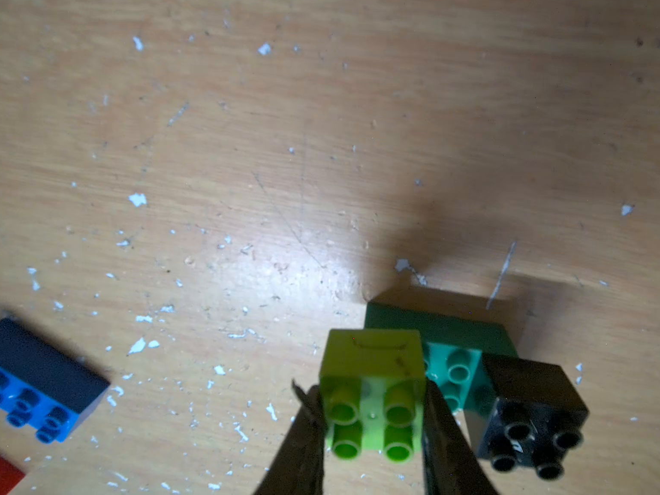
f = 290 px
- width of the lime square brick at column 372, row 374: 29 mm
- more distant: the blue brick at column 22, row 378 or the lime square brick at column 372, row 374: the blue brick
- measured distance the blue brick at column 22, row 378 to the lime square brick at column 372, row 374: 191 mm
